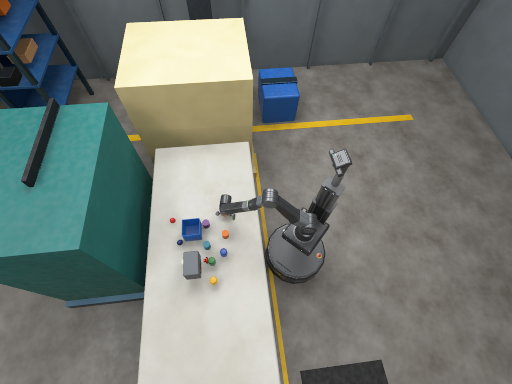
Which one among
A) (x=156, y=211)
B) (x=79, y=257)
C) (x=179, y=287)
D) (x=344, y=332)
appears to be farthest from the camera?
(x=344, y=332)

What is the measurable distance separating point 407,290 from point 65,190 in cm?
297.6

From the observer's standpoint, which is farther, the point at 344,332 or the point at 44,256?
the point at 344,332

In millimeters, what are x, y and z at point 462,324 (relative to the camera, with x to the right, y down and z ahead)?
(1910, 1225, 2573)

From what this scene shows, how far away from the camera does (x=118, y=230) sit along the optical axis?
198.4cm

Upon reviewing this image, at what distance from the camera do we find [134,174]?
2.406 m

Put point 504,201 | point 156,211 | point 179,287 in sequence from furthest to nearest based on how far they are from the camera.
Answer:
1. point 504,201
2. point 156,211
3. point 179,287

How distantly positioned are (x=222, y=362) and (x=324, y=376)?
1.129m

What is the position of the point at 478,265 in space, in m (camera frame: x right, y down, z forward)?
(2.277, 0.752, 2.848)

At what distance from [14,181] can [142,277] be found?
45.80 inches

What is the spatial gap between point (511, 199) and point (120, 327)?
4404 mm

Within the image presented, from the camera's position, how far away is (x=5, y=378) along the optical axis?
2.302 m

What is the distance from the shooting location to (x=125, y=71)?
7.138 ft

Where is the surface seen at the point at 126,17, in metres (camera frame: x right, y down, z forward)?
(-1.596, -2.150, 3.428)

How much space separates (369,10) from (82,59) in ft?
12.930

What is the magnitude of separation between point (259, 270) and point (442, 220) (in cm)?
233.6

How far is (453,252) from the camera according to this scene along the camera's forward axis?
2.910 metres

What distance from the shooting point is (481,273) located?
280.8 cm

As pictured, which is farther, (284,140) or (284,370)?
(284,140)

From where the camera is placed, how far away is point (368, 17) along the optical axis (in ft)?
12.395

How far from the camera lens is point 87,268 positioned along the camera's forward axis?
177.2 centimetres

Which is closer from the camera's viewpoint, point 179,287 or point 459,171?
point 179,287

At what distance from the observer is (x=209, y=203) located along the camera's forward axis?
2239mm
